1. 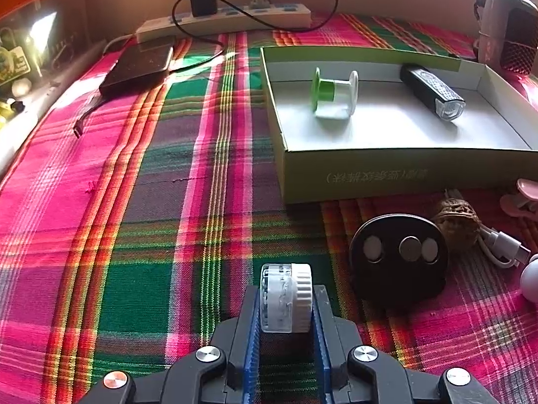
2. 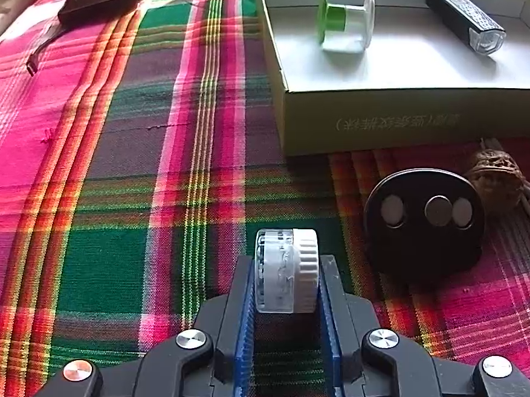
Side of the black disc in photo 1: right.
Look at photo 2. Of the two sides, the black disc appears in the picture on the right.
